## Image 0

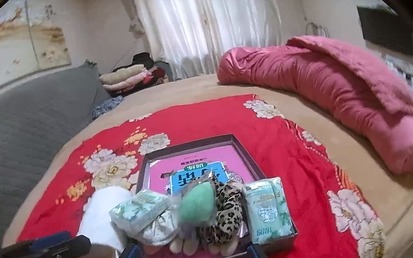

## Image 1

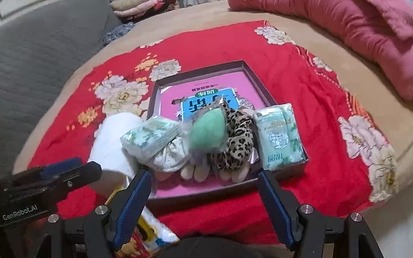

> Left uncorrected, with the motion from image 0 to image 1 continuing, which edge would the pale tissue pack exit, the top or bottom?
top
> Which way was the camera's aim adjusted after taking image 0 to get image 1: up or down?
down
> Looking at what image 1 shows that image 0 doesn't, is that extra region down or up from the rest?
down
